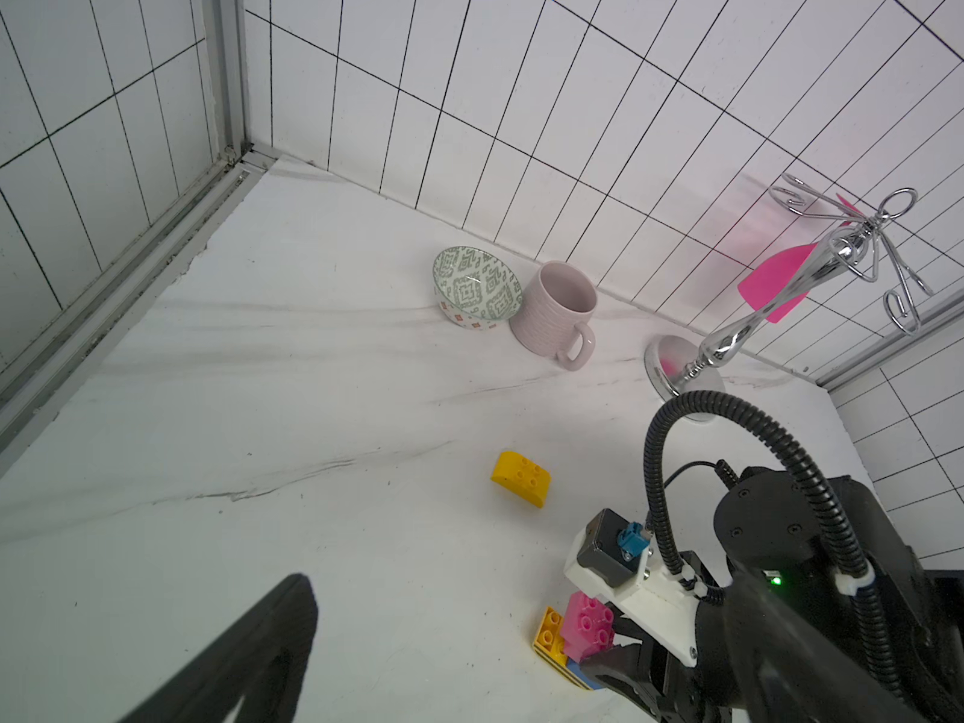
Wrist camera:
Operator: Viewed upside down, would the blue brick near 573,666 look higher in the photo than the loose yellow oblong brick near 520,479?
Robot: Yes
Operator: If a tool sits on the left side of the blue brick near 573,666 in the camera's view and pushes it sideways, will the blue brick near 573,666 move away from the gripper?
Robot: Yes
Operator: To crop the blue brick near 573,666 out of the photo while keeping the loose yellow oblong brick near 520,479, which edge should you trim from: bottom or top?
Robot: Bottom
